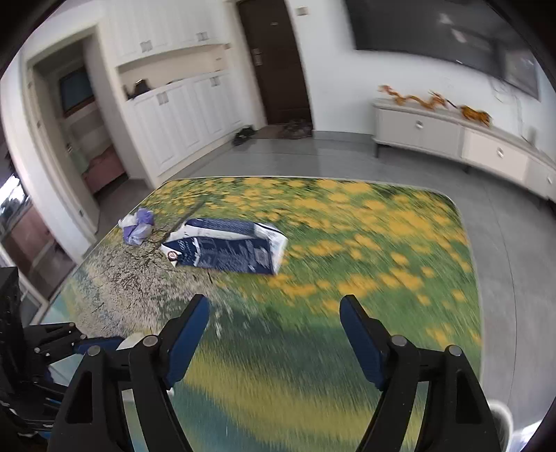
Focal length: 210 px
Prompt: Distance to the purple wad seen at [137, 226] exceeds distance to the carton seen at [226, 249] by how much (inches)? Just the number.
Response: 3.1

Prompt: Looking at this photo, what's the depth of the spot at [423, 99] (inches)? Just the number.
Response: 38.1

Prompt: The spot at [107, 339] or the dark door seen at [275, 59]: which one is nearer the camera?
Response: spot at [107, 339]

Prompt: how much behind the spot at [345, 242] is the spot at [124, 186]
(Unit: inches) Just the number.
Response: 83.0

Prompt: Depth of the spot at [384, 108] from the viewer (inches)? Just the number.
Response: 41.0

